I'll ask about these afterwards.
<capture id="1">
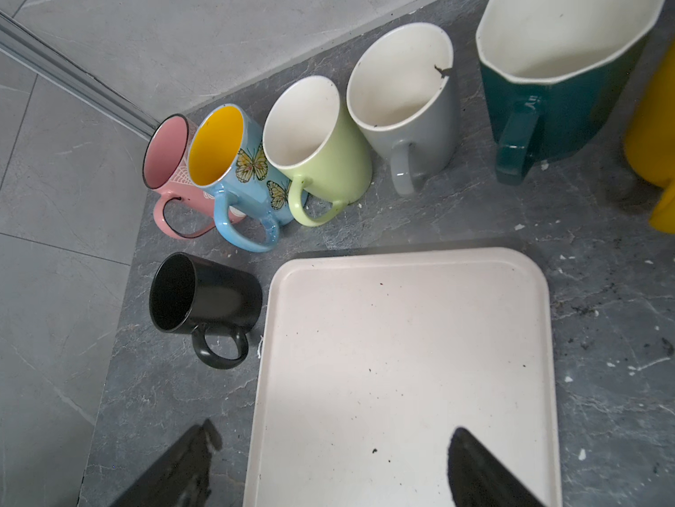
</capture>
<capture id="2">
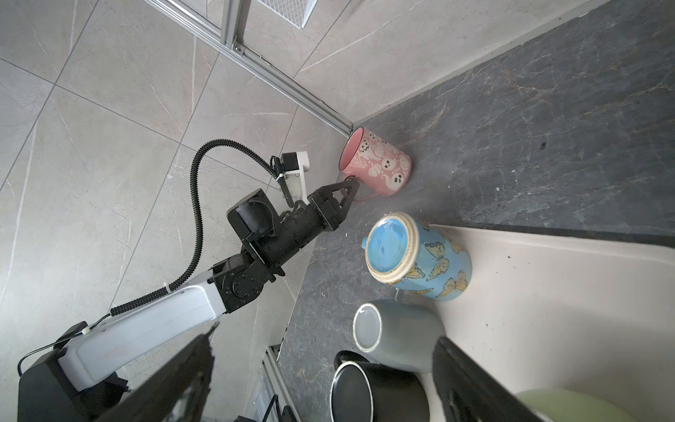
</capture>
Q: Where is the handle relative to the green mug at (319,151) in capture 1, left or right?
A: left
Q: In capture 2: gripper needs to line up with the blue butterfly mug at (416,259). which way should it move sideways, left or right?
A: right
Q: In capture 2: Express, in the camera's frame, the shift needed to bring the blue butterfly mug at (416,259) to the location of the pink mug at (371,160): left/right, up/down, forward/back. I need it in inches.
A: left 0.6in, up 5.3in, forward 6.5in
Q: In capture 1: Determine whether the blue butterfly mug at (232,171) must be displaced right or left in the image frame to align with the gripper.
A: right
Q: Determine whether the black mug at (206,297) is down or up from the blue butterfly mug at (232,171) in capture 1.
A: down
